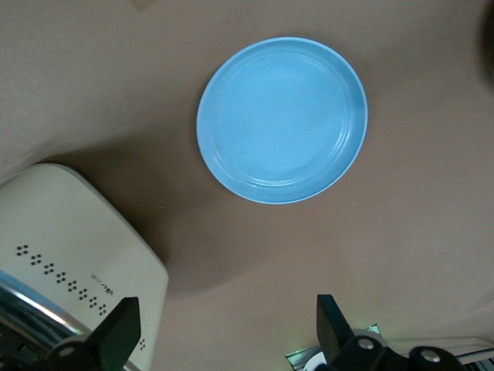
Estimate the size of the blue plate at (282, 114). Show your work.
Physical size ≈ 19.8 cm
Opposite edges: (197, 120), (367, 120)
Size in pixels = 367 − 197 = 170 px
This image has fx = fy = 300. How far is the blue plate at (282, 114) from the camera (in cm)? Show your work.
Distance from the camera = focal length × physical size ÷ size in pixels = 300 × 19.8 ÷ 170 = 34.9 cm
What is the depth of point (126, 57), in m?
0.318
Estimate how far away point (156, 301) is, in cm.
38.5
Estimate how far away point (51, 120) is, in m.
0.343
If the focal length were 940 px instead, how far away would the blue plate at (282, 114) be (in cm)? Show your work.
Distance from the camera = focal length × physical size ÷ size in pixels = 940 × 19.8 ÷ 170 = 109.5 cm
